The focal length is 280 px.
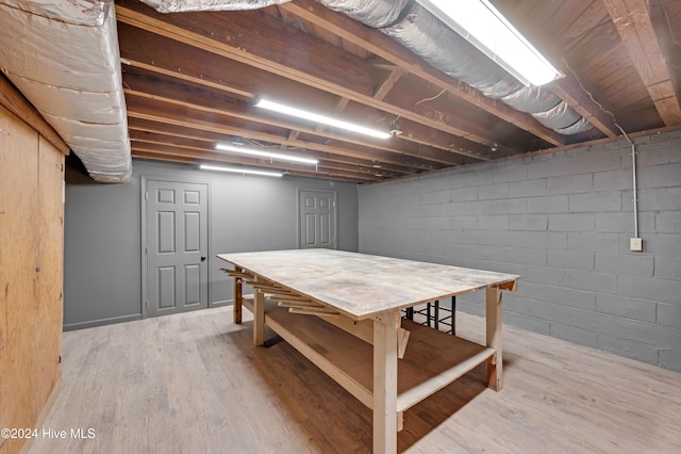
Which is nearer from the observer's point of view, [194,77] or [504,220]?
[194,77]

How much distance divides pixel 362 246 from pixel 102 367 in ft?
15.0

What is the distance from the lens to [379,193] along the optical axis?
574 centimetres

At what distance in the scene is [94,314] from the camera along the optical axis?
12.0ft

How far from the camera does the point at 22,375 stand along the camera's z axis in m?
1.59

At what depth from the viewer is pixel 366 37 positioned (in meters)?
1.33

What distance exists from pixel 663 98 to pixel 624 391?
2.21 metres

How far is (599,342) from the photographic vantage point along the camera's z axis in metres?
2.95

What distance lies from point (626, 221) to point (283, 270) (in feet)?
11.2

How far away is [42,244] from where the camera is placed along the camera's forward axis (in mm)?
1887

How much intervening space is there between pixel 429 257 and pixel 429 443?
326cm

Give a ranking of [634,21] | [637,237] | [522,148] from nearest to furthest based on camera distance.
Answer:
[634,21]
[637,237]
[522,148]

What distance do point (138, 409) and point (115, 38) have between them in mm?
2318

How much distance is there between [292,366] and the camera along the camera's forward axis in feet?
8.60

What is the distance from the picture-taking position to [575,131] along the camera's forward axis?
2.49 m

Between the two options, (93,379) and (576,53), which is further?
(93,379)

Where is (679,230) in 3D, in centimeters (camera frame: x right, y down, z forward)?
(305, 3, 252)

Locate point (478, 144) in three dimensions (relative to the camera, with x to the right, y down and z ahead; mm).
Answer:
(1683, -1007, 3424)

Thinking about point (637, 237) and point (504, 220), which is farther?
point (504, 220)

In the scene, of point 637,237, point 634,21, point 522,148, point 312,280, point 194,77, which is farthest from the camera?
point 522,148

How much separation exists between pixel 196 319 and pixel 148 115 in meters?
2.85

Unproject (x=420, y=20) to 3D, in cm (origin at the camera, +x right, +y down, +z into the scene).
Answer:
(34, -87, 118)

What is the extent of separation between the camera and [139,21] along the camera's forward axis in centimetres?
122
